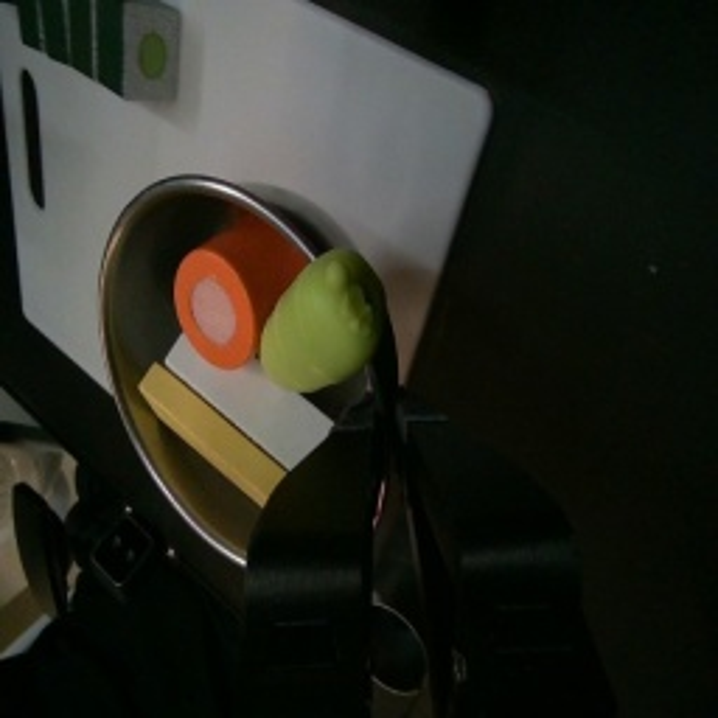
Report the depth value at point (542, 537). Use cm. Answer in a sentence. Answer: The depth of point (542, 537) is 7.2 centimeters.
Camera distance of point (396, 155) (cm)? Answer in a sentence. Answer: Point (396, 155) sits 21.6 centimeters from the camera.
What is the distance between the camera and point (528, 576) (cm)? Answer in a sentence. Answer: Seen from the camera, point (528, 576) lies at a depth of 7.0 centimeters.
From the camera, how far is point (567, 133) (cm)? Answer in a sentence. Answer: The camera is separated from point (567, 133) by 18.5 centimeters.
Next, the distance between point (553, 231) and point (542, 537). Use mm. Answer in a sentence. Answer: The Euclidean distance from point (553, 231) to point (542, 537) measures 154 millimeters.
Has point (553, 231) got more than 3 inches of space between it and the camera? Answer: yes
